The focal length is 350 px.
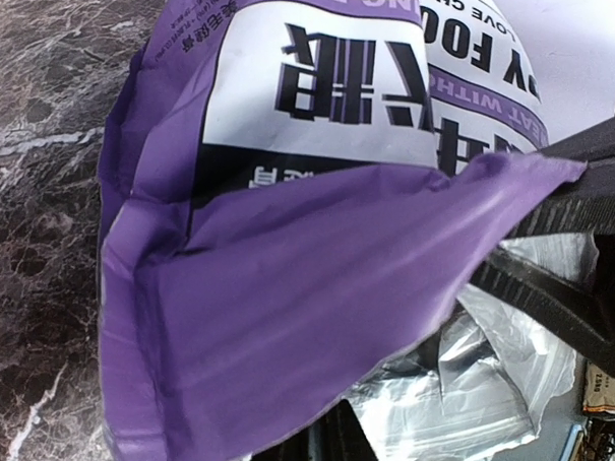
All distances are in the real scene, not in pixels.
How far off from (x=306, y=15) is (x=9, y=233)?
0.556 feet

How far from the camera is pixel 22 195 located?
0.138 m

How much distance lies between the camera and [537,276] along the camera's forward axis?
0.245ft

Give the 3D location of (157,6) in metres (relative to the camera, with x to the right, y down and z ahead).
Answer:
(-0.105, -0.157, 0.194)

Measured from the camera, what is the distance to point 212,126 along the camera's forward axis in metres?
0.080

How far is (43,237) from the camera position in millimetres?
142

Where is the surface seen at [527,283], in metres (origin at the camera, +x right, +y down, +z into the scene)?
(0.053, 0.013, 0.072)

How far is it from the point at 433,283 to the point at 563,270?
2.41 inches

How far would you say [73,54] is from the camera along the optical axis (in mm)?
160

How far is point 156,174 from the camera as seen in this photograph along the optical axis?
7.7 centimetres

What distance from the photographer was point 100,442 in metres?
0.136

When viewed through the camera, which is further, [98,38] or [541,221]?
[98,38]

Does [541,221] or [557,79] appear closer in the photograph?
[541,221]

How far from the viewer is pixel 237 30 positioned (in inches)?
3.17

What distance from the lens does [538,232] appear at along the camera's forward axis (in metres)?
0.062

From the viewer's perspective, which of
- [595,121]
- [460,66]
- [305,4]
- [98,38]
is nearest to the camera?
[305,4]

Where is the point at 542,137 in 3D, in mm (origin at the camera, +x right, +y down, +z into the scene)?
(97, -38, 118)

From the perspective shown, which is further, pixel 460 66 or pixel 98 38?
pixel 98 38

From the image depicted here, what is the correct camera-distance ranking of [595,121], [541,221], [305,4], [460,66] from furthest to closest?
[595,121] > [460,66] > [305,4] > [541,221]

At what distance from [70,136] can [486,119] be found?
0.657ft

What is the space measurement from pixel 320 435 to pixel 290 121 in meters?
0.076

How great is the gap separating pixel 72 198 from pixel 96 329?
69 millimetres

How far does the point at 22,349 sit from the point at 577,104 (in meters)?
0.671
